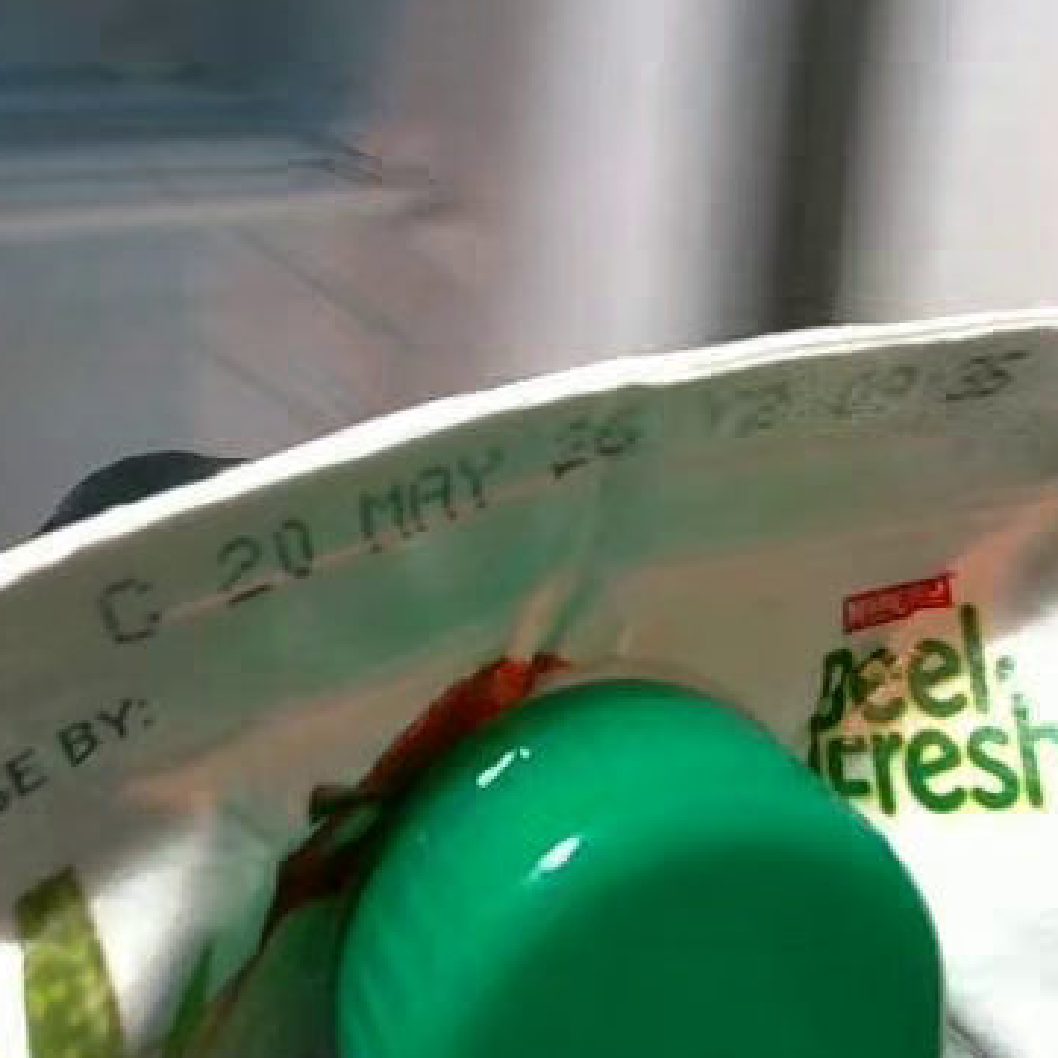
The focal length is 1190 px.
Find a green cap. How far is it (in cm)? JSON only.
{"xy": [642, 906], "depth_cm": 5.7}
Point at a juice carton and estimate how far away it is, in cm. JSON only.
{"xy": [562, 659], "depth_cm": 6.5}
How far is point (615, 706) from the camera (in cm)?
6.3
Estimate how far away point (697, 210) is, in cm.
21.9
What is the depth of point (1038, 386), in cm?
6.5
